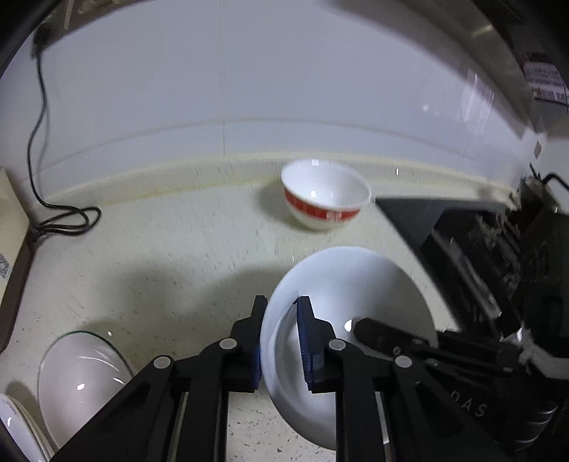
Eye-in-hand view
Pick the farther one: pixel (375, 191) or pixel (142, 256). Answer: pixel (375, 191)
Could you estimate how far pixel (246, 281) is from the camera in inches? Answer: about 8.0 inches
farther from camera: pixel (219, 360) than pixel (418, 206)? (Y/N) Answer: N
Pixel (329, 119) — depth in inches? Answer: about 11.7 inches
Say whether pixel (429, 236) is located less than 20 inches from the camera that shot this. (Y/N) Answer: Y
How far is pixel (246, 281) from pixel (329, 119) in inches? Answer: about 10.6 inches
